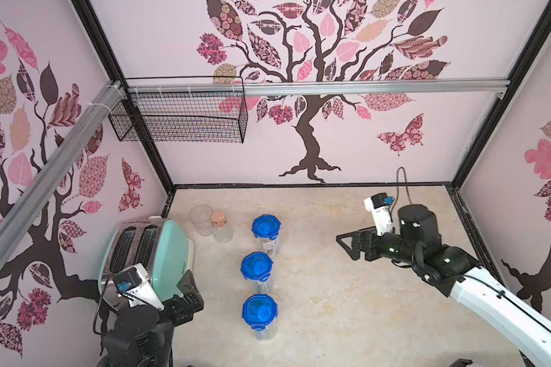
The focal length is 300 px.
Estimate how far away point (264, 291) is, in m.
0.907
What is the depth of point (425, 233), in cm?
55.9
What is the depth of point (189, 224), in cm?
102.9
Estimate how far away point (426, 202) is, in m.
1.182
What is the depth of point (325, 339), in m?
0.856
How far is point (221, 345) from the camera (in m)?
0.853
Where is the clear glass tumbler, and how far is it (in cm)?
(201, 215), 108.8 cm
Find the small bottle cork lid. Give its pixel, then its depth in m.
(219, 219), 0.993 m
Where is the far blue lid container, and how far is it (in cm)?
(267, 228), 92.7 cm
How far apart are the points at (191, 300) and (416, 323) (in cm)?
64.4
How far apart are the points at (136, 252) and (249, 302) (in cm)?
33.7
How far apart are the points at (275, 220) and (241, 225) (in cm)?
22.2
